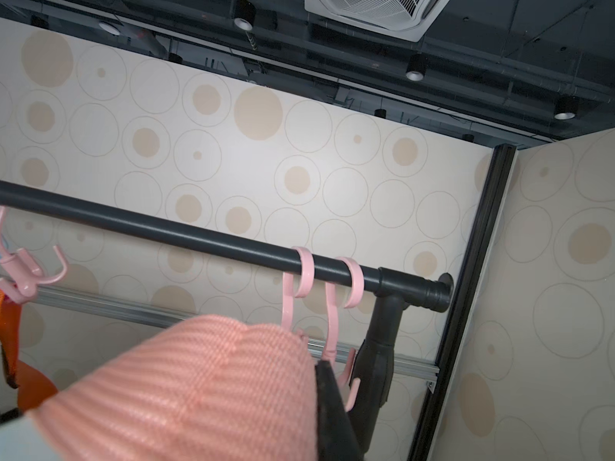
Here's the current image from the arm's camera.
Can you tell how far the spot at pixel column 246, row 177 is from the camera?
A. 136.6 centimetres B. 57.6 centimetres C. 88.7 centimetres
B
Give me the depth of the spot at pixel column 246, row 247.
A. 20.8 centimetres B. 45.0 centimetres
A
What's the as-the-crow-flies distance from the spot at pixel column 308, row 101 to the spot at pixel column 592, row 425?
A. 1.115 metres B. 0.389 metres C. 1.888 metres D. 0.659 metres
D
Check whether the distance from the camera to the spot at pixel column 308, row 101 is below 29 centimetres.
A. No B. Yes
A
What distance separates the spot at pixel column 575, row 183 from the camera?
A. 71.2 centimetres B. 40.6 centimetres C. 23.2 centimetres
B
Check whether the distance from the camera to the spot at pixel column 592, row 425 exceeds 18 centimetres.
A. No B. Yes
B
